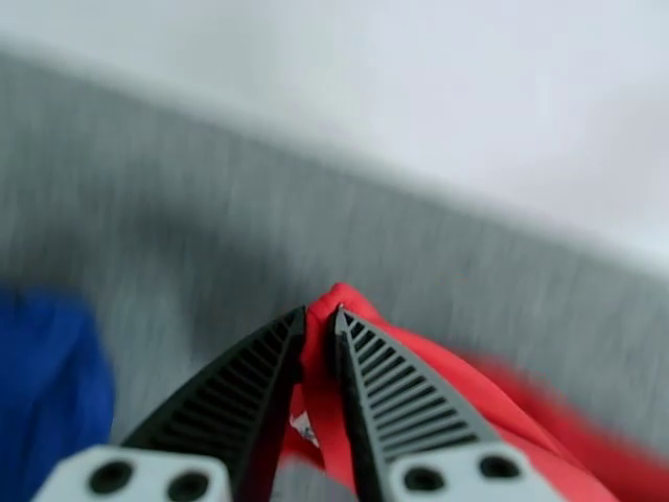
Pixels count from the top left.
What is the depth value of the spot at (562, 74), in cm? I'd estimate 25.8 centimetres.
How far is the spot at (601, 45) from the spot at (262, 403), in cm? Estimated: 24.7 centimetres.
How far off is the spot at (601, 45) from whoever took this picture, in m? Approximately 0.238 metres.
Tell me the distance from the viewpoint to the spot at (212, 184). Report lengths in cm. Depth: 35.3 centimetres.
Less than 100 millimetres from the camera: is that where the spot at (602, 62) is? Nope
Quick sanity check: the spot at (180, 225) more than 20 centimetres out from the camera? Yep
